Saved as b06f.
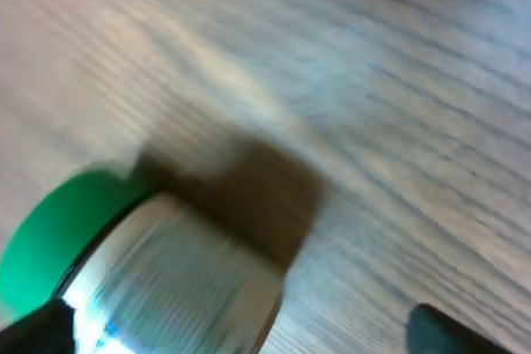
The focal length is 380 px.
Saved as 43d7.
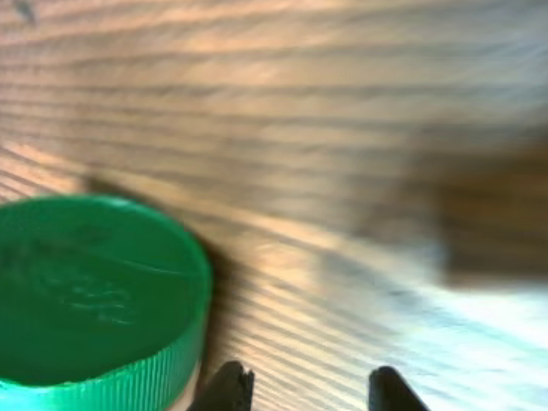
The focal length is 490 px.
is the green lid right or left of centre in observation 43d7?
Left.
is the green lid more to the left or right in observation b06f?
Left.
